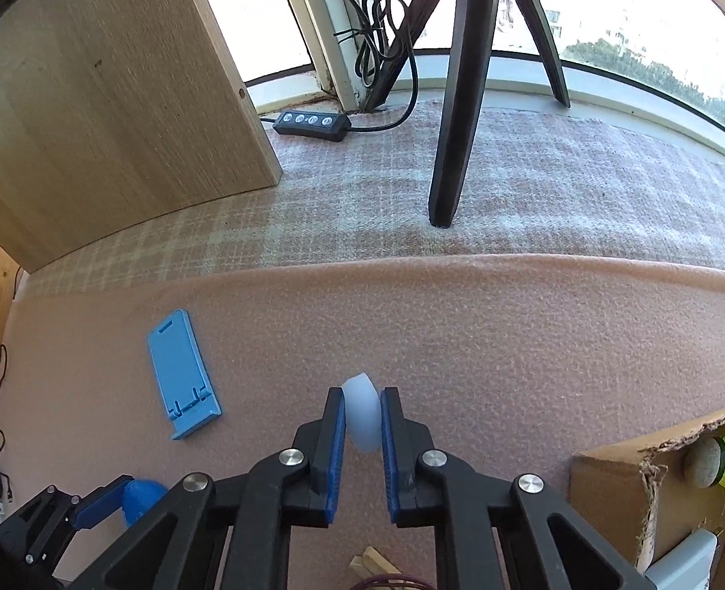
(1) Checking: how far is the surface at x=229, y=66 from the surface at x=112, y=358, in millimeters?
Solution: 221 millimeters
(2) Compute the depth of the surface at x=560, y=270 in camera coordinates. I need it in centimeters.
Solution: 14.2 centimeters
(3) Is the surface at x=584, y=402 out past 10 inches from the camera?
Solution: No
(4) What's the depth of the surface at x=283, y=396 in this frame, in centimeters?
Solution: 14.7 centimeters
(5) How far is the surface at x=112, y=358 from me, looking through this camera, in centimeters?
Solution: 18.4 centimeters
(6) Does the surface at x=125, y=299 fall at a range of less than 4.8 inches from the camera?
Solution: No
